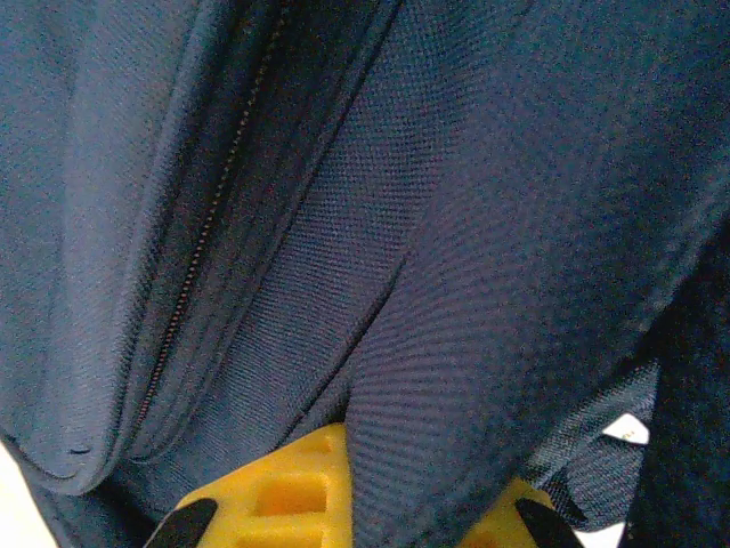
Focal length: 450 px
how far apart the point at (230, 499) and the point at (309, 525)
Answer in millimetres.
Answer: 13 millimetres
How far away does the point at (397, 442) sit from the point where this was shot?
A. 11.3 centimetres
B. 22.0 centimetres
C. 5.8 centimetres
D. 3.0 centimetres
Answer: C
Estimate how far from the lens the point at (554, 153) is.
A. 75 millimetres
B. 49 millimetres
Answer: B
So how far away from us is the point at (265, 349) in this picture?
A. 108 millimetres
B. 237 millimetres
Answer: A
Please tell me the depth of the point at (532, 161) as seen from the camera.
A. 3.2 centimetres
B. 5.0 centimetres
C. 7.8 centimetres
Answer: B
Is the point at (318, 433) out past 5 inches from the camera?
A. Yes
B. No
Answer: B
